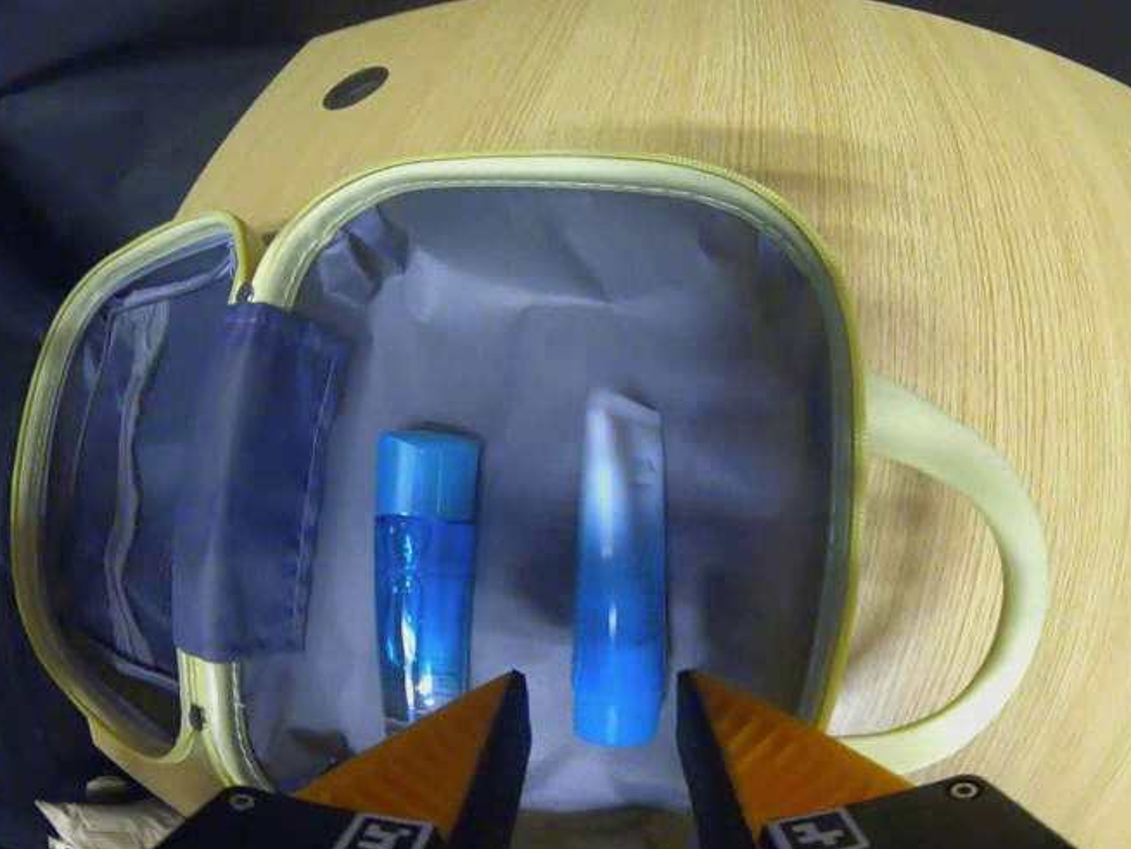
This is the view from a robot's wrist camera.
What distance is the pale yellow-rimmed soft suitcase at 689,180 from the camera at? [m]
0.162 m.

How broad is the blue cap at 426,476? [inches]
1.5 in.

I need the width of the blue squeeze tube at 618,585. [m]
0.030 m.

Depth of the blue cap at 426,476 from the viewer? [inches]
8.0 in.

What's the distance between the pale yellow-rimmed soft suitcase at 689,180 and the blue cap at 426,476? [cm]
15.3 cm.

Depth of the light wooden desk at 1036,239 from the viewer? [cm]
19.4 cm.

